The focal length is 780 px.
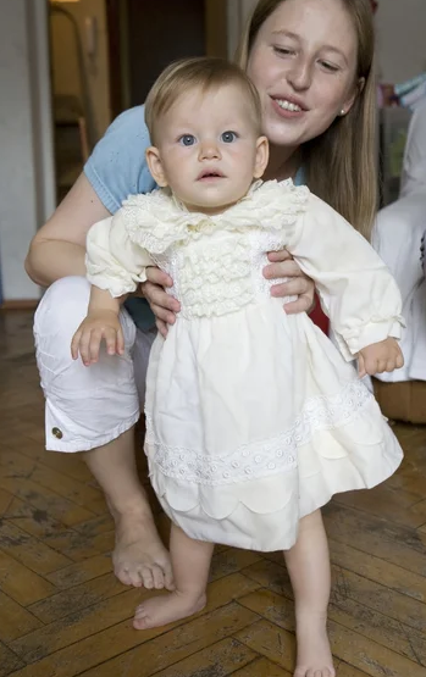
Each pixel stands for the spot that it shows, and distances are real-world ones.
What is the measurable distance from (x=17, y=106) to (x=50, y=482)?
7.29 ft

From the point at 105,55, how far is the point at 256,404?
478 cm

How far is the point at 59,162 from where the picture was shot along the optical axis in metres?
4.89

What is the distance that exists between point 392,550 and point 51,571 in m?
0.49

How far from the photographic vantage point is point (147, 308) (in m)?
1.28

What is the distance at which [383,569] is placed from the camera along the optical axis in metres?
1.07

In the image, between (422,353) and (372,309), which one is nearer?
(372,309)

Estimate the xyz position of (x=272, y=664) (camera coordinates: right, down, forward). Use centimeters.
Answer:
(7, 36, 87)

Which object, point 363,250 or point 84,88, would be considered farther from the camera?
point 84,88

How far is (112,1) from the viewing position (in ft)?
16.5

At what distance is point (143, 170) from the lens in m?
1.15

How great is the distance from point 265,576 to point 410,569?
0.66 ft

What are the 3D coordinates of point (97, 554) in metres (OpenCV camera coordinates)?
(-0.17, 0.32, 1.15)

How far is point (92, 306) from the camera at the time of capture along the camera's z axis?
0.93 meters

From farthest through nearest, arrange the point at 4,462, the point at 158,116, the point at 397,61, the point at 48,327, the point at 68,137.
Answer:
the point at 68,137, the point at 397,61, the point at 4,462, the point at 48,327, the point at 158,116

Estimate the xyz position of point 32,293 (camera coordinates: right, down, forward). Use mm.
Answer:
(-777, -194, 3355)

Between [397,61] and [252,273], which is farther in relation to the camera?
[397,61]

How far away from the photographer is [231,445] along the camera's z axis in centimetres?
83

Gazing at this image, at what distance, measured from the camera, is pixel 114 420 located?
110 cm

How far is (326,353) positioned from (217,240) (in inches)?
7.1

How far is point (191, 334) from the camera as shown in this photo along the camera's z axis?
0.86 meters

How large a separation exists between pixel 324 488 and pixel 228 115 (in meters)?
0.42

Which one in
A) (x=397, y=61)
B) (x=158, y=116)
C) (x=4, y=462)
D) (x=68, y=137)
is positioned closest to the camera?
(x=158, y=116)
